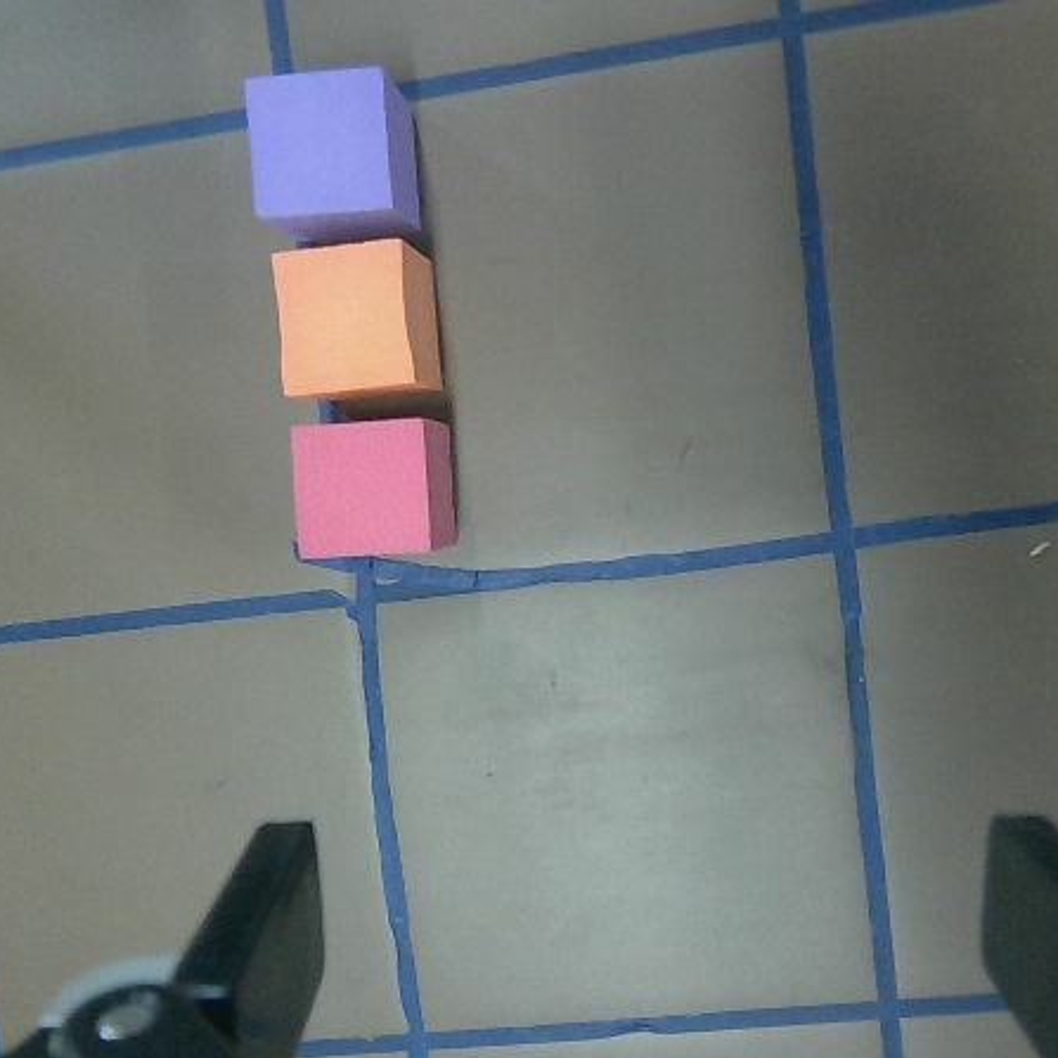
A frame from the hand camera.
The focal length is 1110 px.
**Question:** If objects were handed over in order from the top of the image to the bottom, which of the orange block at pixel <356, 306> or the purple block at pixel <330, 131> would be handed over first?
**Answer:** the purple block

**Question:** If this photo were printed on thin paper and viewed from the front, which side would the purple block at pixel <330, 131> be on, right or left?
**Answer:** left

